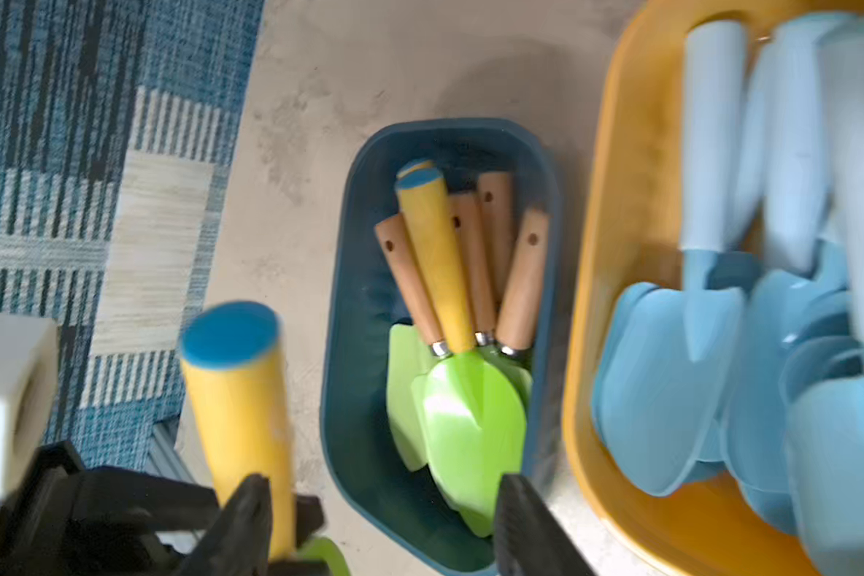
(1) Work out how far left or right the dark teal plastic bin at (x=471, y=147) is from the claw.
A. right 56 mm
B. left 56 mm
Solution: A
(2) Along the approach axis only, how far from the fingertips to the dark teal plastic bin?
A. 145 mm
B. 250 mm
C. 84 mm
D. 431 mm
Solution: B
